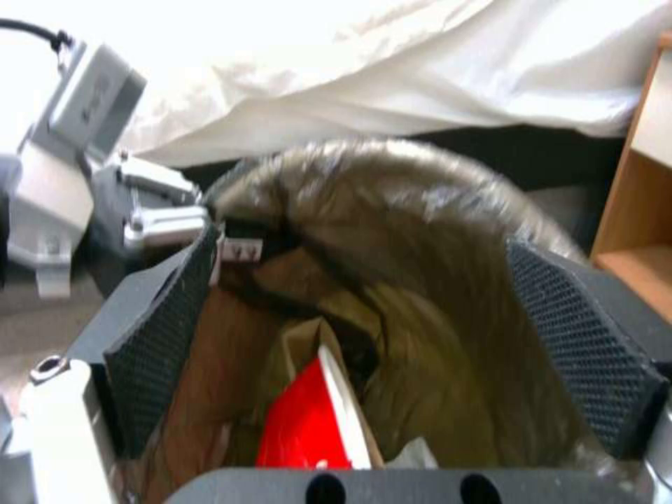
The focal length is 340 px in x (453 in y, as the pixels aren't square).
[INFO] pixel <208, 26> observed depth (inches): 20.5
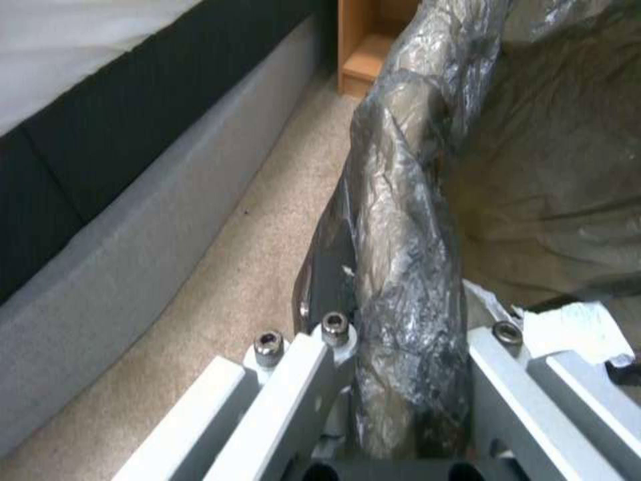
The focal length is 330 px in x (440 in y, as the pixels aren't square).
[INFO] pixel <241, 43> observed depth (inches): 23.7
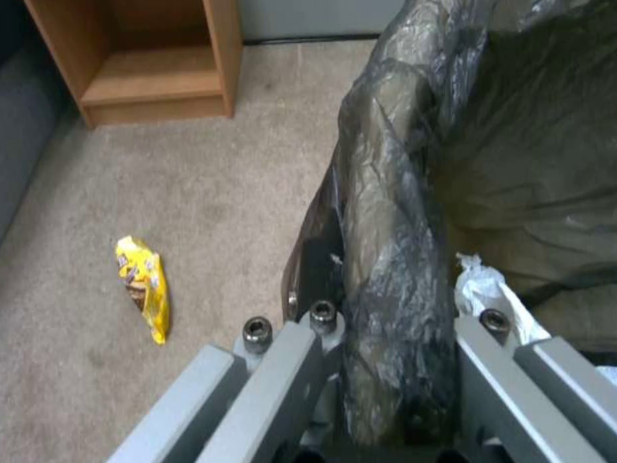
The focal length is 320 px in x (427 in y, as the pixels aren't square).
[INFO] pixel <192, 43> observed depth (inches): 38.2
